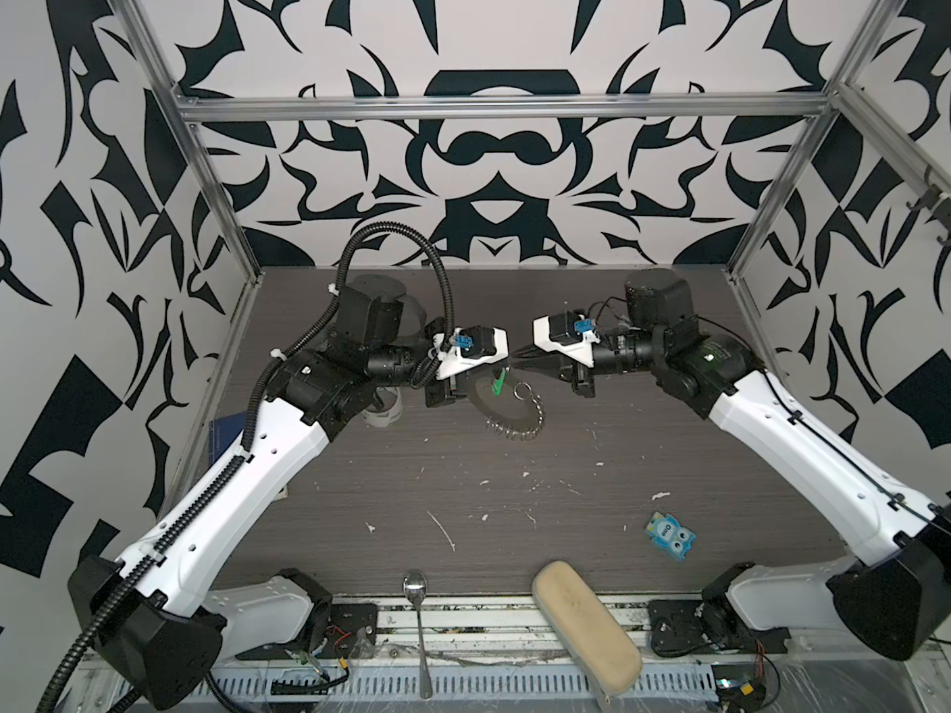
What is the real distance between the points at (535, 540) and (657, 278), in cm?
50.9
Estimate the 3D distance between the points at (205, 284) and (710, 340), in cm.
98.4
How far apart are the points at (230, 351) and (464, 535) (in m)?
0.662
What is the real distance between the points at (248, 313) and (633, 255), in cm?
92.6
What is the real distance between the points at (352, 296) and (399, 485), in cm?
50.4
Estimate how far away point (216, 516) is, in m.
0.421
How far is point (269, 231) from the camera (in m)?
1.189
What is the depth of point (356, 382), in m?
0.508
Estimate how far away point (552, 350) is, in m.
0.578
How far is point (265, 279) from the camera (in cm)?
121.7
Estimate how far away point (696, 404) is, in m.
0.547
